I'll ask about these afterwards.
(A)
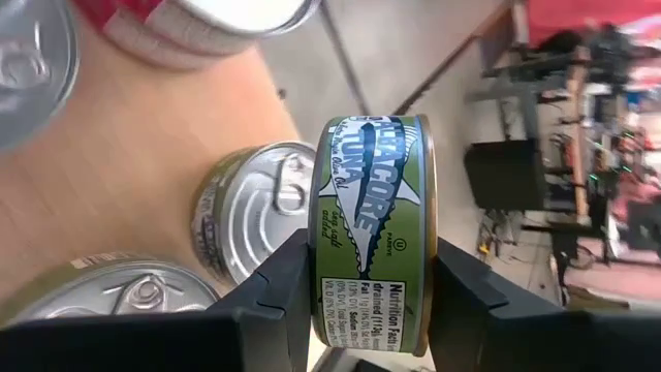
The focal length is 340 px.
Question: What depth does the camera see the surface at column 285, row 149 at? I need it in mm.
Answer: 174 mm.

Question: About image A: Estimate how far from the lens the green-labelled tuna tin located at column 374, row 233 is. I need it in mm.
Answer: 82 mm or so.

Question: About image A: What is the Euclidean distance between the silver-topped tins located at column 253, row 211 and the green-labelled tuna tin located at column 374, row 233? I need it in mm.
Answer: Around 92 mm.

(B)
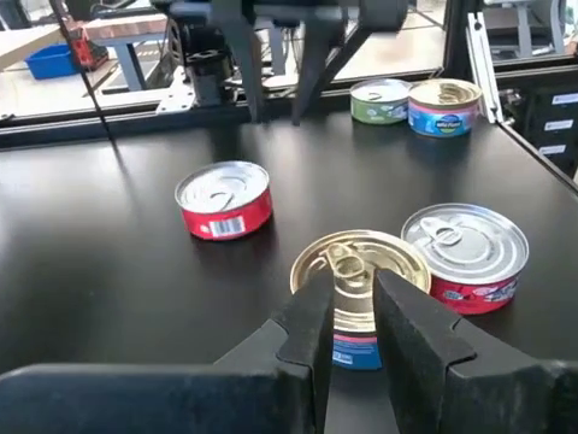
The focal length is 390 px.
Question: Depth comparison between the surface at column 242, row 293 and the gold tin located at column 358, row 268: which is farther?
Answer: The surface at column 242, row 293, it's more distant.

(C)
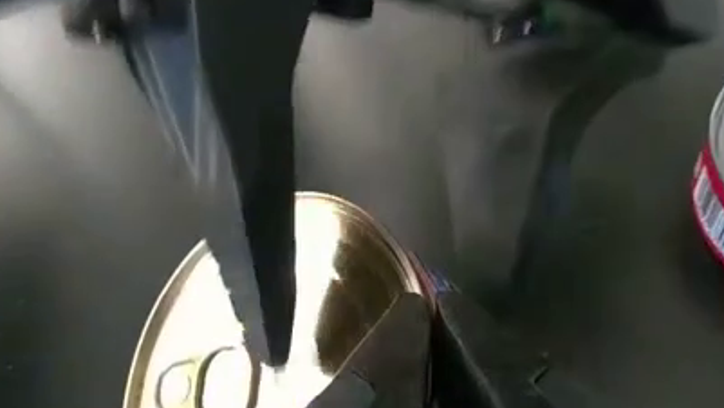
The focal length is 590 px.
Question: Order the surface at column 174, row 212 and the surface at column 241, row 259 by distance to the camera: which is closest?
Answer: That would be the surface at column 241, row 259.

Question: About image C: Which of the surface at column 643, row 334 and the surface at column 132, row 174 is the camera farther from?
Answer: The farther one is the surface at column 132, row 174.

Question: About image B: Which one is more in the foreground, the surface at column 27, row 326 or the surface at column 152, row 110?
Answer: It's the surface at column 27, row 326.

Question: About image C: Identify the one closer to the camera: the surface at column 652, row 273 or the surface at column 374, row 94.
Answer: That would be the surface at column 652, row 273.

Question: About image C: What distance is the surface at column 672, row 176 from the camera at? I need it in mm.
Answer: 195 mm or so.

